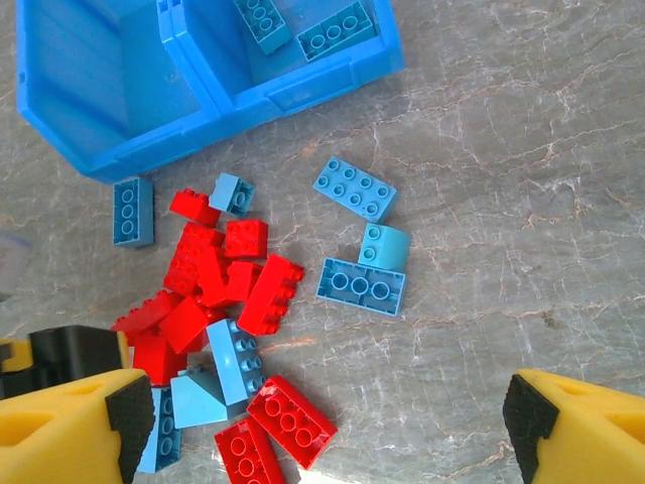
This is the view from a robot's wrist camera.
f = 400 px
(1) Am I, at my fingertips, closer than 10cm to the light blue brick at (x=133, y=231)?
A) Yes
B) No
Solution: B) No
(2) Looking at this frame, should the TCP go left to align with the outer blue brick at (x=346, y=184)?
A) No
B) Yes
Solution: A) No
(3) Sideways and up-down adjustment to point the claw at the red lego at (x=285, y=413)?
A) left 3cm / down 17cm
B) right 3cm / up 17cm
C) left 3cm / up 17cm
D) right 3cm / down 17cm
Solution: A) left 3cm / down 17cm
(4) Along the direction of approach, how far does the outer blue brick at (x=346, y=184) lie ahead of the tips?
A) 12cm
B) 24cm
Solution: B) 24cm
